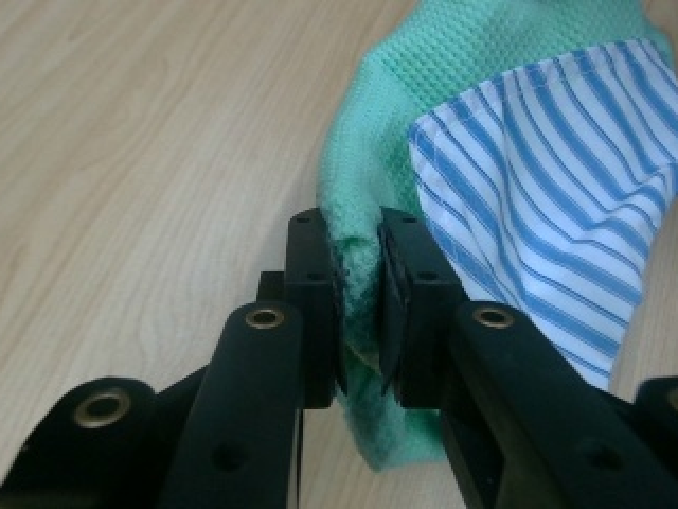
How much more distant than the spot at pixel (352, 363) is the spot at pixel (181, 49)?
[1] 6.4 cm
[2] 14.9 cm
[3] 9.8 cm
[2] 14.9 cm
what is distance of the spot at pixel (518, 353) to the camera
[1] 6.5 cm
[2] 9.9 cm
[1] 6.5 cm
Distance of the spot at pixel (45, 281) from the lens?
[1] 19.1 cm
[2] 9.7 cm
[1] 19.1 cm
Measure the spot at pixel (352, 363) to the spot at pixel (518, 353), straight line.
[1] 7.0 cm
[2] 4.0 cm
[2] 4.0 cm
Give me the range from the camera to the spot at pixel (149, 104).
[1] 13.1 cm
[2] 23.1 cm
[2] 23.1 cm
how far away is the spot at pixel (537, 94) from the camera in this shot
[1] 12.7 cm
[2] 23.5 cm
[1] 12.7 cm
If I'm looking through this camera, how far away is the spot at pixel (554, 283)?
[1] 12.9 cm
[2] 18.7 cm
[1] 12.9 cm
